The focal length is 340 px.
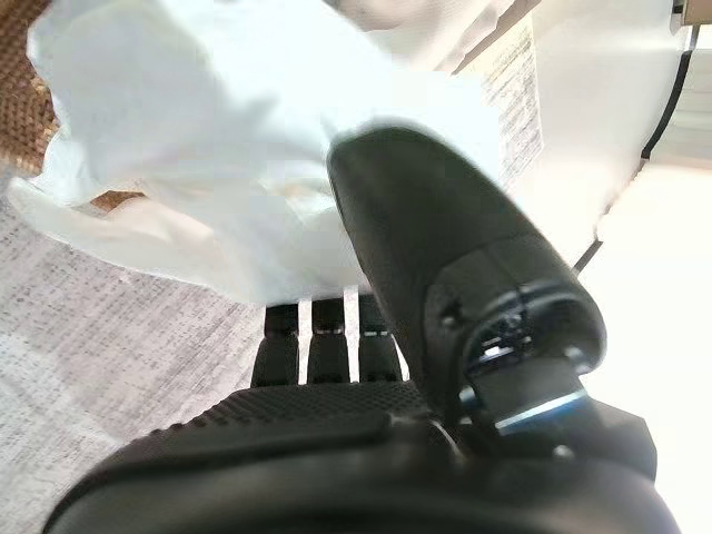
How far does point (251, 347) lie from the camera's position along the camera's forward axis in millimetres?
1044

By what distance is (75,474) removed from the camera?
2.846 ft

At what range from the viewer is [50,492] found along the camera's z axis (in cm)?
84.6

